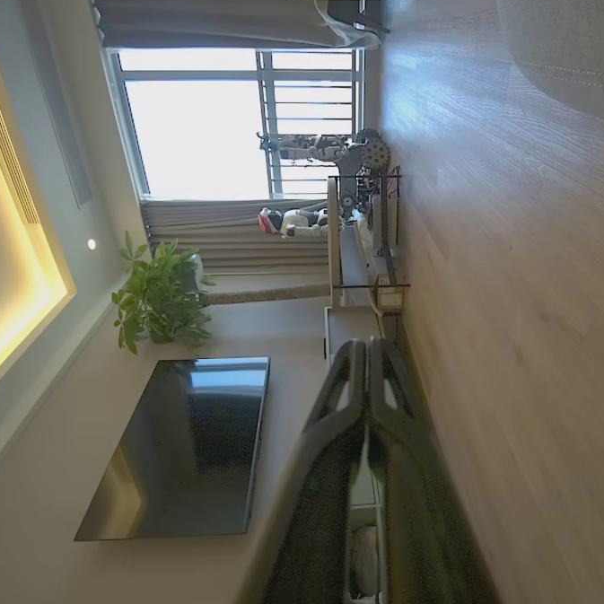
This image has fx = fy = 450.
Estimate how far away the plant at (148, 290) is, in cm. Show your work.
True size ≈ 67.1 cm
Endpoints: (112, 295), (196, 285)
Apparent size = √((196 - 112)² + (295 - 285)²) = 85 px
Depth = focal length × true size / apparent size = 450 × 67.1 / 85 = 355.2 cm
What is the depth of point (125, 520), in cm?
209.5
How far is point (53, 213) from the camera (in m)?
3.300
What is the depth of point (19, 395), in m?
2.815
